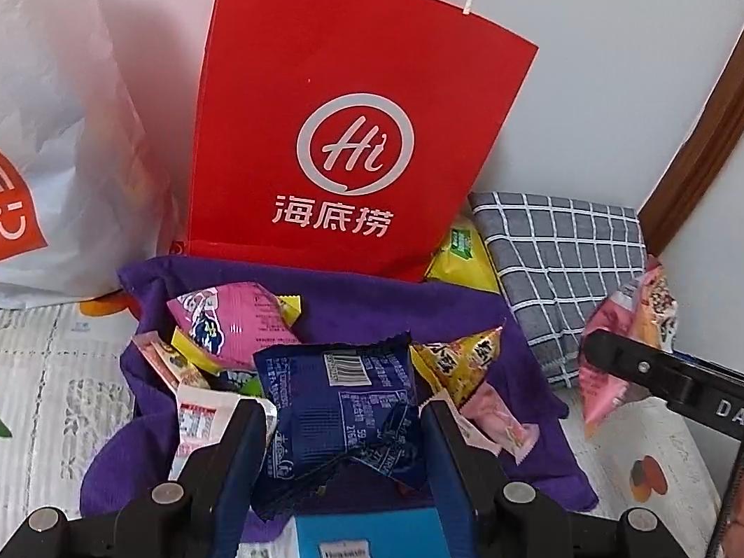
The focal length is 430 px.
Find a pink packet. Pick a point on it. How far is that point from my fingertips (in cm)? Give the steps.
Where the fingertips would meet: at (340, 413), depth ≈ 13.1 cm
Pink packet: at (234, 322), depth ≈ 27.0 cm
Ahead = object depth - fingertip depth = 27.0 - 13.1 = 13.9 cm
Right of the fingertips ≈ -6.8 cm
Down from the fingertips ≈ -2.1 cm
Straight-line distance = √(ahead² + right² + down²) = √(13.9² + (-6.8)² + (-2.1)²) = 15.6 cm
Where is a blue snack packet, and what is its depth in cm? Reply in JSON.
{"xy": [343, 401], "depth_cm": 11.4}
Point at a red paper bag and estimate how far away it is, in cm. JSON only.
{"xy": [355, 104], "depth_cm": 26.5}
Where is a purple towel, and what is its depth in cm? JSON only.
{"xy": [343, 306], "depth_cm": 38.0}
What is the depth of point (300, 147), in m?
0.284
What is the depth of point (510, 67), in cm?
26.1
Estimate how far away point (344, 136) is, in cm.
28.2
